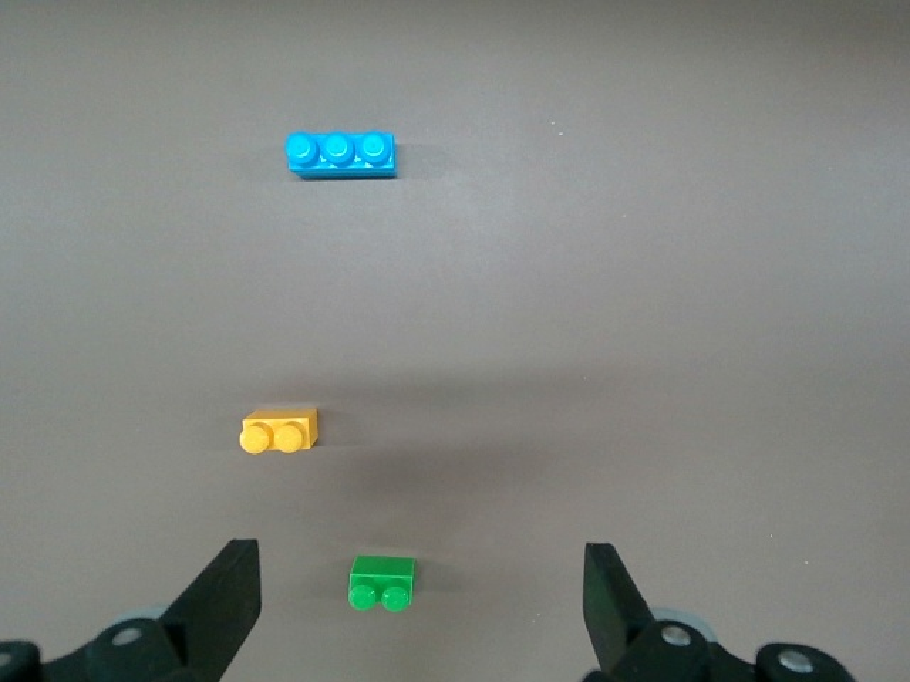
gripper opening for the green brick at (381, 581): 6.5 cm.
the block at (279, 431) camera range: 50.6 cm.
